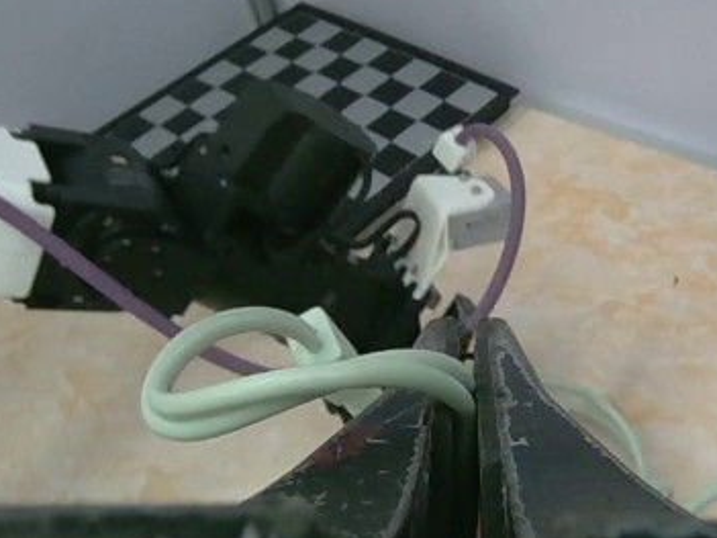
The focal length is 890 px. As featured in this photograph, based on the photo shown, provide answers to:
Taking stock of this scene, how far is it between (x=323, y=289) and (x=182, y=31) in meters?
0.596

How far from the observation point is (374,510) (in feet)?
0.245

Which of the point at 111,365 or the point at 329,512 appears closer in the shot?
the point at 329,512

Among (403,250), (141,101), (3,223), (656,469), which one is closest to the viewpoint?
(3,223)

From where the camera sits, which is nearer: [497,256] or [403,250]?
[403,250]

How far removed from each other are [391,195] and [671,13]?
0.275 m

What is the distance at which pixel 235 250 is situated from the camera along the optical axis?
1.444 feet

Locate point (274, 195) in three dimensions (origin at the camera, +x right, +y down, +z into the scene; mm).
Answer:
(-39, -36, 439)

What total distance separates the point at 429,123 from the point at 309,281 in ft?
1.247

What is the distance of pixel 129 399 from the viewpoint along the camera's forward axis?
2.251ft

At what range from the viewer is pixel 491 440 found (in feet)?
0.316

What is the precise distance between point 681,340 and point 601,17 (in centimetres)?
29.3

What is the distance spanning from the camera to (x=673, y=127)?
74.8 centimetres

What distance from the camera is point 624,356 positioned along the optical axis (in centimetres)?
61.2

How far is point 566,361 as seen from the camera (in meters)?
0.620

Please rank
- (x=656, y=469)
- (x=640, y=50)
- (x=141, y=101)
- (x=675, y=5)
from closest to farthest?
1. (x=656, y=469)
2. (x=675, y=5)
3. (x=640, y=50)
4. (x=141, y=101)

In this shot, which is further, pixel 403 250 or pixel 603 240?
pixel 603 240

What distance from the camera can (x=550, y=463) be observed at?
8.6cm

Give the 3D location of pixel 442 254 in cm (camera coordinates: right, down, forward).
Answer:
(4.6, -0.8, 47.5)

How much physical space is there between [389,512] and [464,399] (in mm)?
35

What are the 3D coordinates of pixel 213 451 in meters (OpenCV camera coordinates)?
(-0.096, 0.124, 0.638)

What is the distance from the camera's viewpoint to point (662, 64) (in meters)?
0.716

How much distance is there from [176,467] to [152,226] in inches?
10.71
